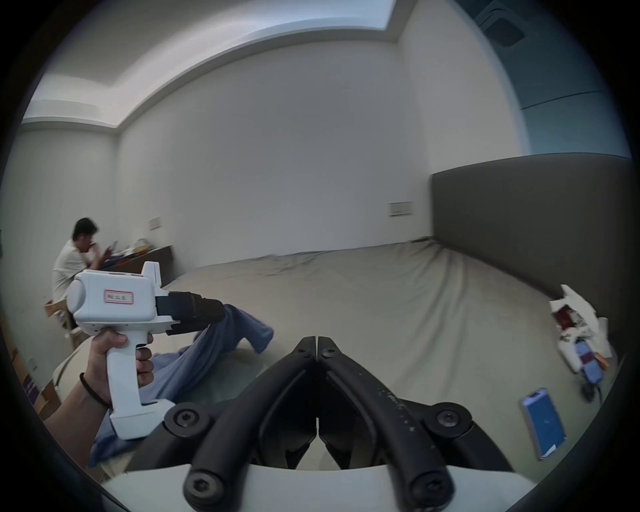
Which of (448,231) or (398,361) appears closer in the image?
(398,361)

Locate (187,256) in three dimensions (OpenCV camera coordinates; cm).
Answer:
(-120.8, -0.1, 145.0)

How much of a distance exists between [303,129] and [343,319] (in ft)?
4.21

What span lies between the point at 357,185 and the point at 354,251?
0.48 meters

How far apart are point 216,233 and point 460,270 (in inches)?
65.00

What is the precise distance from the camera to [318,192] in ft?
4.24

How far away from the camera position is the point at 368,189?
49.98 inches

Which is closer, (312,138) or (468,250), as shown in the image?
(468,250)

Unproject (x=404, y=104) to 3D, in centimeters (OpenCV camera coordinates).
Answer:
(65.7, -118.1, 106.1)

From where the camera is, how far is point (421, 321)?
467 millimetres

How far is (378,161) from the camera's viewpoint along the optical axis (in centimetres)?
121.2

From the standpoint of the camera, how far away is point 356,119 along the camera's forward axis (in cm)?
113.2

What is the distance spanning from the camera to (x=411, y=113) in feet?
3.54

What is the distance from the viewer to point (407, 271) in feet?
2.70

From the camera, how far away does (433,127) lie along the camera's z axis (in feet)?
3.25

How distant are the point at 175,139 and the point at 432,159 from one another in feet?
7.15

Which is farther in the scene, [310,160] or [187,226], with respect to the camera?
[187,226]

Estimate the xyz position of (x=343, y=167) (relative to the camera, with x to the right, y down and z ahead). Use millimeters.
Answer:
(167, -628, 1237)

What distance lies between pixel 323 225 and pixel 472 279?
100.6 centimetres

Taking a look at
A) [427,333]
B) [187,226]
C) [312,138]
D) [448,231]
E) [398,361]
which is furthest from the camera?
[187,226]

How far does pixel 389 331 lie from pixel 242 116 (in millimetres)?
1661

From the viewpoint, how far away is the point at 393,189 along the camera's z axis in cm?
125.9

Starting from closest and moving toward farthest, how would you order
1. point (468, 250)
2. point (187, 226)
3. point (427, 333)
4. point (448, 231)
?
point (427, 333)
point (468, 250)
point (448, 231)
point (187, 226)
